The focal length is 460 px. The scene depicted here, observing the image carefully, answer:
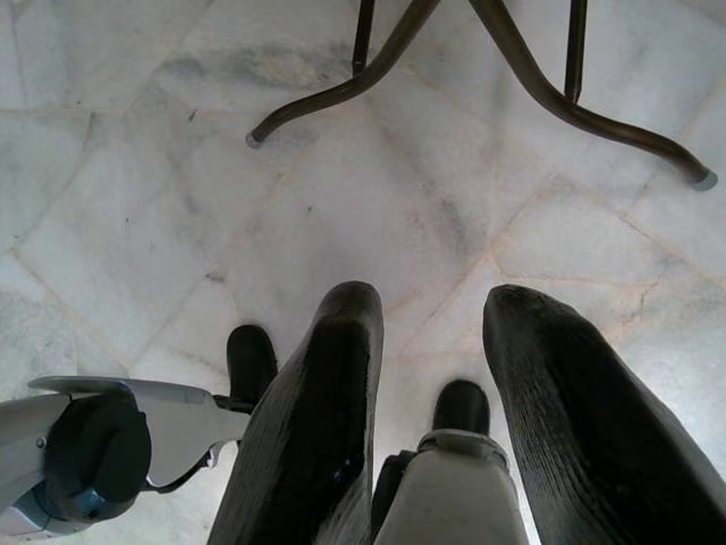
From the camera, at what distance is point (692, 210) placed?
609mm

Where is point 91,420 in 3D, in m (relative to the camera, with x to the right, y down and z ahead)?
(-0.187, 0.103, 0.311)

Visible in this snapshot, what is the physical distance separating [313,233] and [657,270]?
0.480 meters

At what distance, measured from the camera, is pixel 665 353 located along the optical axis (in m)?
0.595

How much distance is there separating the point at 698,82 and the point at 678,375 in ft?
1.313

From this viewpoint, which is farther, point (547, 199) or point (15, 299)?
point (15, 299)

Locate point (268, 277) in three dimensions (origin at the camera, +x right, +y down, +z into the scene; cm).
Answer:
(-14.8, 1.2, 70.4)

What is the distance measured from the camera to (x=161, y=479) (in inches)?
15.00

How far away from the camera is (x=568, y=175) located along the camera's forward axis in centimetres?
64.2

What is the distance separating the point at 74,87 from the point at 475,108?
0.727 metres

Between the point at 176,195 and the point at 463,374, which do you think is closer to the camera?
the point at 463,374

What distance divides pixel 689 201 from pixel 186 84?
0.796 metres

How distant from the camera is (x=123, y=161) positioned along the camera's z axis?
2.583ft

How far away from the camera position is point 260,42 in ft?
2.515

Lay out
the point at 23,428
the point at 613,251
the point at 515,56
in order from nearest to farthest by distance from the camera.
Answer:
the point at 23,428
the point at 515,56
the point at 613,251

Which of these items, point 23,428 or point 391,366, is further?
point 391,366

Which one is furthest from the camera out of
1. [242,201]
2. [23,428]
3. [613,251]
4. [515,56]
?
[242,201]

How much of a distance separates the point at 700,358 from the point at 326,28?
28.58 inches

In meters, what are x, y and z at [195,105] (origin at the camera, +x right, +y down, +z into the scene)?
(-0.288, -0.280, 0.774)

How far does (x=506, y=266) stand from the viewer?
0.641 metres

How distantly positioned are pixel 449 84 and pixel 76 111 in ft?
2.195

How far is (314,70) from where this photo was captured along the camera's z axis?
737 millimetres

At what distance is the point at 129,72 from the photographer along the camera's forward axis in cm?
81.7
